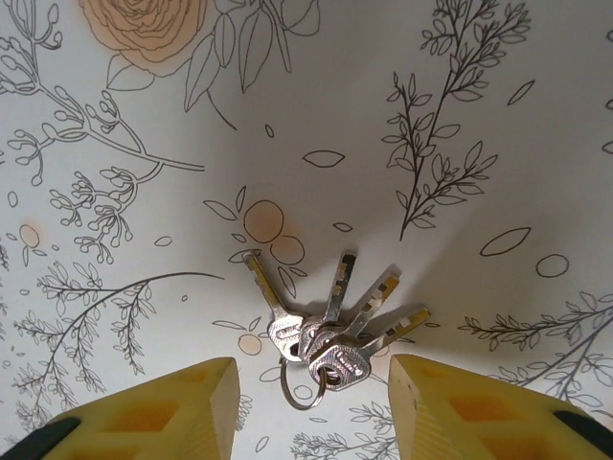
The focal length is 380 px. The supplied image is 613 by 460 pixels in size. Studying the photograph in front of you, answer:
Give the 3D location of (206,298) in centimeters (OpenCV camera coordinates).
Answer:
(-3.2, 2.1, 11.7)

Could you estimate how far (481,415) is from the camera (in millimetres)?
72

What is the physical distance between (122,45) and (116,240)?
0.058 meters

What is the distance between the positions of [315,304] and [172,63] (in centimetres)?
7.3

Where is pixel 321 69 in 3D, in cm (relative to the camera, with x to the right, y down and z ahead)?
(0.3, -3.5, 8.2)

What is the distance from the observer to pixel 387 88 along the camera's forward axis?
0.261 ft

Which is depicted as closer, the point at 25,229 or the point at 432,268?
the point at 432,268

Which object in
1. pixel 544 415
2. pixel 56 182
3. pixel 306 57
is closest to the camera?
pixel 544 415

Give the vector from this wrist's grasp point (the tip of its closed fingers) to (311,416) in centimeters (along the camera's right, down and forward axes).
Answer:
(0.0, 2.5, 2.7)

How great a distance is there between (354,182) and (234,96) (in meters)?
0.036

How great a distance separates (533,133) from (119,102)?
10.2 cm

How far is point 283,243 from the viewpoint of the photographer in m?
0.101

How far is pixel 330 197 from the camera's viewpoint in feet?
0.303

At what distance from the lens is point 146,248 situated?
0.117 m

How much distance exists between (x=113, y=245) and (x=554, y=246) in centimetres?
12.4

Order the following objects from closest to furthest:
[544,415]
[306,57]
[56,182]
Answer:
1. [544,415]
2. [306,57]
3. [56,182]

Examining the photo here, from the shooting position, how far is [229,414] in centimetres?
8.4

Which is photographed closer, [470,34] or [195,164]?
[470,34]

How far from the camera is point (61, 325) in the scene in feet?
0.479

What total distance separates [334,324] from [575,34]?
0.082 meters

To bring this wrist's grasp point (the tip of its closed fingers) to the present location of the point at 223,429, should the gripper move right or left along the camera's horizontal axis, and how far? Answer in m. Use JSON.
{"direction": "left", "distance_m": 0.019}

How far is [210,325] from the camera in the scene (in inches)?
4.73

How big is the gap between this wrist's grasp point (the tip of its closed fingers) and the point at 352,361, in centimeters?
1.6

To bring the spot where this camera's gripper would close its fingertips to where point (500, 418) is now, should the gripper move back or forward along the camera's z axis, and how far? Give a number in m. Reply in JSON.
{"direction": "back", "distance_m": 0.026}

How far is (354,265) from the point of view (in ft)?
0.318

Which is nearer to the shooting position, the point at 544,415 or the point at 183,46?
the point at 544,415

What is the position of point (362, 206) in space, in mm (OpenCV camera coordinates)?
(13, -6, 91)
